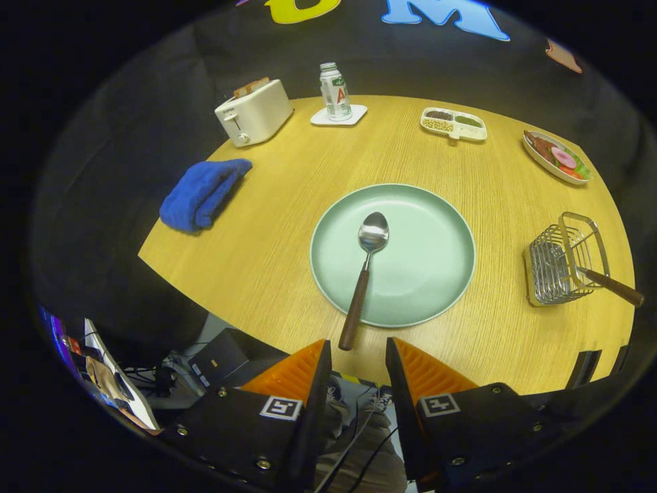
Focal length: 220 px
[request] Range to the surface at (461,394)? Give it in mm.
[reply] 58 mm
[request] Checking: how far is the surface at (319,261) from my camera right now? Give it in mm.
[reply] 285 mm
[request] Which is the closer of the two, the surface at (330,121) or the round wooden table at (265,226)?
[reply] the round wooden table at (265,226)
[request] Do you think the surface at (516,308) or the surface at (519,137) is closer to the camera?
[reply] the surface at (516,308)
[request] Find out if the surface at (419,372) is farther than 200 mm from the camera
[reply] no
